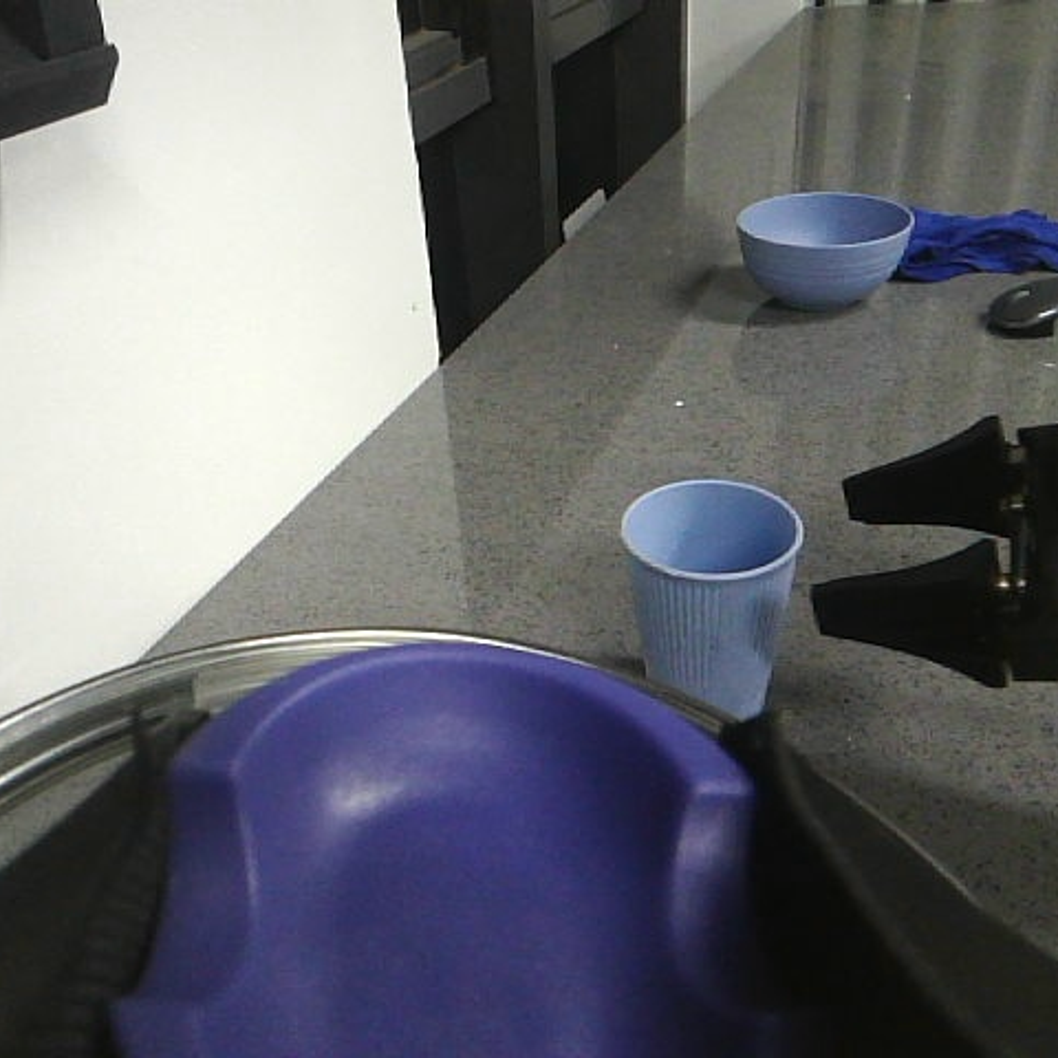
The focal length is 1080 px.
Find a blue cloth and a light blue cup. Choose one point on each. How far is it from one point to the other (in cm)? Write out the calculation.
Blue cloth: at (951, 243), depth: about 96.2 cm
Light blue cup: at (710, 545), depth: about 53.0 cm
Difference in the image plane: about 38.9 cm
Depth difference = 96.2 - 53.0 = 43.2 cm
Total distance = sqrt(difference in the image plane^2 + depth difference^2) = sqrt(38.9^2 + 43.2^2) = 58.1 cm
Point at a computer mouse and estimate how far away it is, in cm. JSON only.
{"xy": [1030, 309], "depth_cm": 83.7}
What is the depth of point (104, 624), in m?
0.591
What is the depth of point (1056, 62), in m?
1.588
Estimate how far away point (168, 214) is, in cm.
58.8
